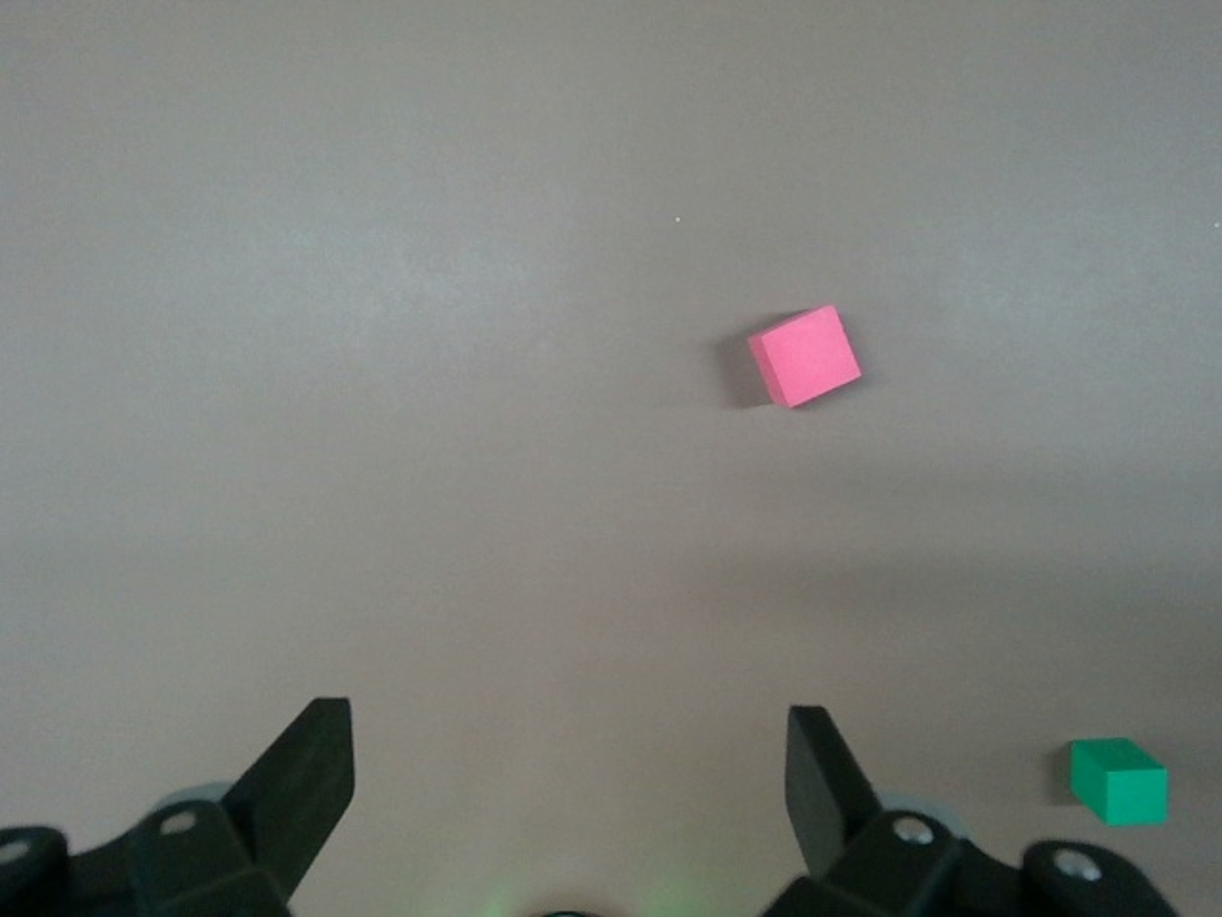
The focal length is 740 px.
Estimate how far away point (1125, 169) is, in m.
0.58
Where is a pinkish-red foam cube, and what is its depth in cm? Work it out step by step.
Position in the image: (804, 354)
Opposite edges: (763, 374), (846, 340)
Size in pixels = sqrt((846 - 763)**2 + (374 - 340)**2) = 90 px
Physical size ~ 6.6 cm
Depth = focal length * physical size / size in pixels = 740 * 6.6 / 90 = 54.3 cm
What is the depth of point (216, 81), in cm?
59.1
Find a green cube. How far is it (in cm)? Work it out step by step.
Position in the image: (1117, 782)
Opposite edges: (1119, 738), (1119, 824)
Size in pixels = 824 - 738 = 86 px
Physical size ~ 7.1 cm
Depth = focal length * physical size / size in pixels = 740 * 7.1 / 86 = 61.1 cm
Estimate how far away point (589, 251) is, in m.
0.60
